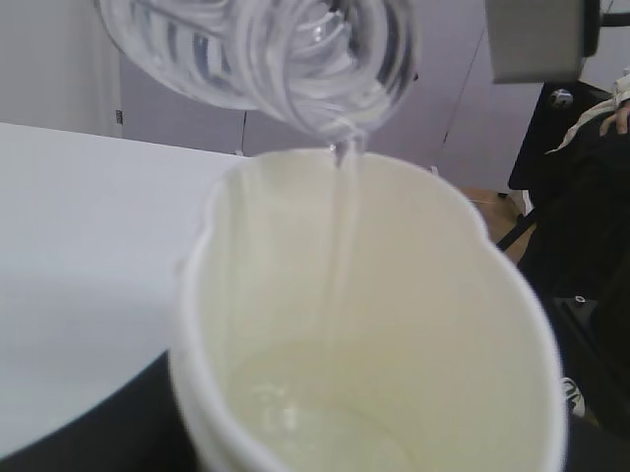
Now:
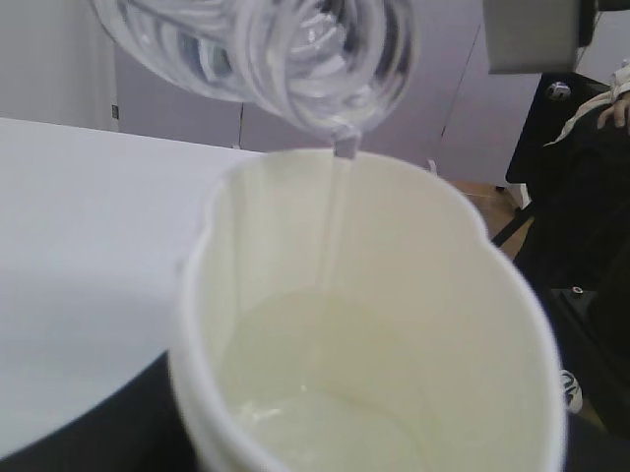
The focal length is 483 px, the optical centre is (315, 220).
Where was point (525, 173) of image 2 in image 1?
[527, 180]
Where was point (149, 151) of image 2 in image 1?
[150, 157]
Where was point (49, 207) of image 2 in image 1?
[49, 212]
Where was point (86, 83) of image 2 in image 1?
[89, 89]
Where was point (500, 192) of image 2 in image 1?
[502, 198]
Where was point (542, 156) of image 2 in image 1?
[545, 164]
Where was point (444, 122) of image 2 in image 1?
[446, 129]
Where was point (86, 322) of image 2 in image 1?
[84, 327]
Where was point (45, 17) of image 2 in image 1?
[50, 23]
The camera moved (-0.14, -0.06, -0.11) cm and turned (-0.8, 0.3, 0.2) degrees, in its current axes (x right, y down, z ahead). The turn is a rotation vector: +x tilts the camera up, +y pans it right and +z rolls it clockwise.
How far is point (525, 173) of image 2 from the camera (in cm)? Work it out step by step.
Same point in image 1: (527, 180)
Lens distortion: small
Corrected for the turn = (527, 180) rotated by (0.8, -0.3, -0.2) degrees = (524, 173)
Shift in x = 524 - 525 = -1 px, too small to triangulate
Depth by eye ≈ 135.6 cm
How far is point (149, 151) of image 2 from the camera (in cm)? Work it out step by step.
Same point in image 1: (150, 157)
Lens distortion: small
Corrected for the turn = (150, 157) rotated by (0.8, -0.3, -0.2) degrees = (147, 151)
Shift in x = 147 - 149 = -2 px, too small to triangulate
Depth by eye ≈ 45.9 cm
